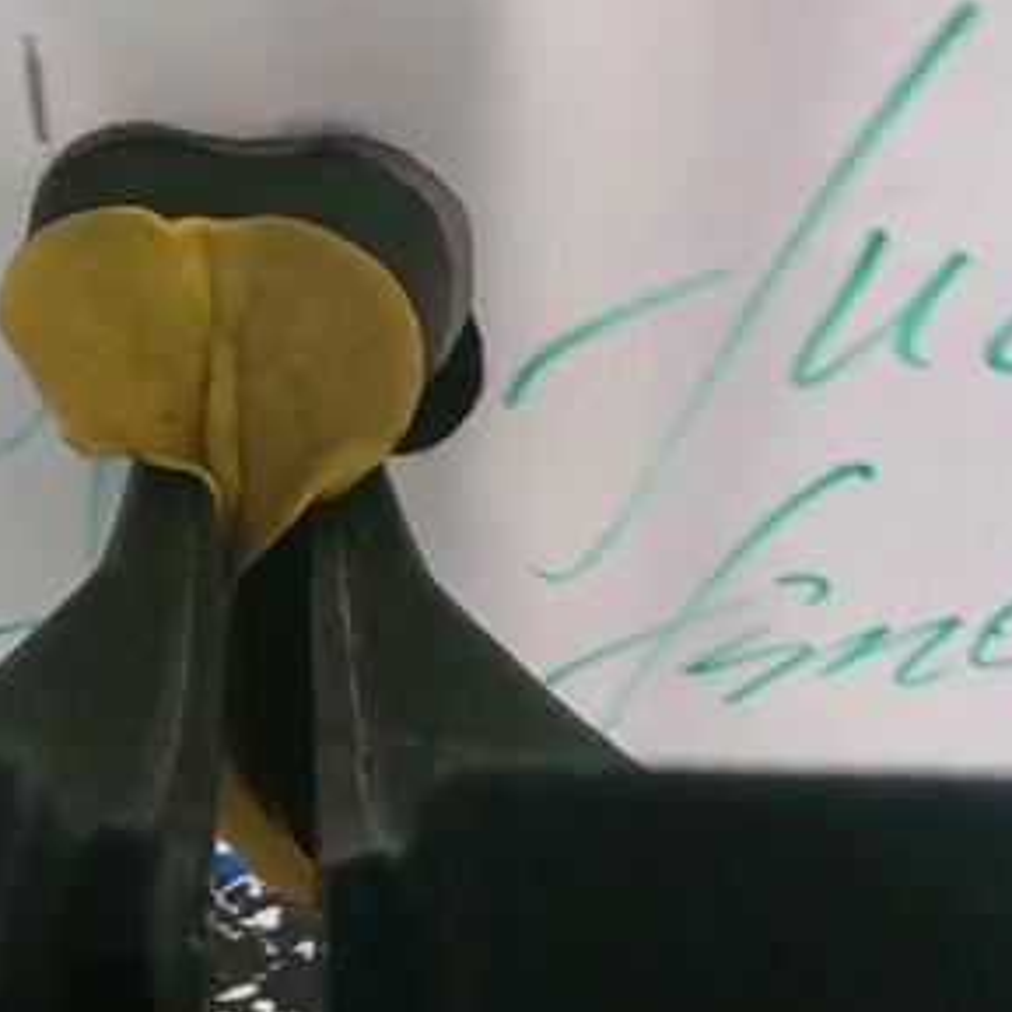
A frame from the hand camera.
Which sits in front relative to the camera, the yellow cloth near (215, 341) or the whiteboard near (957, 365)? yellow cloth
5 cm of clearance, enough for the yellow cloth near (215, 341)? yes
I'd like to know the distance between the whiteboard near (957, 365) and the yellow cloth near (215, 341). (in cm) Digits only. 8.8
